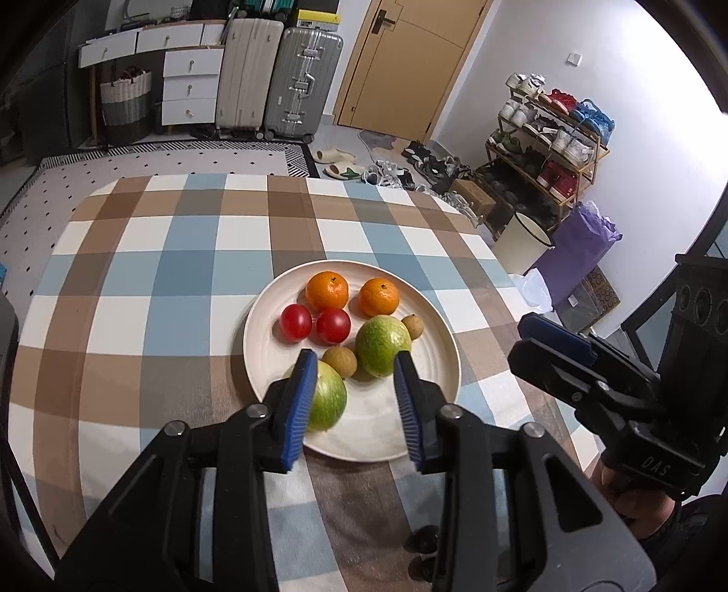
> Depth comparison between pixel (194, 422) and the plate seen at (443, 364): which is farther?
the plate seen at (443, 364)
> Where along the depth axis is the checked tablecloth seen at (159, 296), counting from the camera?
22.5 centimetres
> Depth-wise, how much farther is pixel (573, 296) than pixel (580, 394)?
108.5 centimetres
> depth from camera for pixel (388, 155)
187.0 centimetres
> dist the plate seen at (443, 364) to pixel (388, 155)?
191.1 centimetres
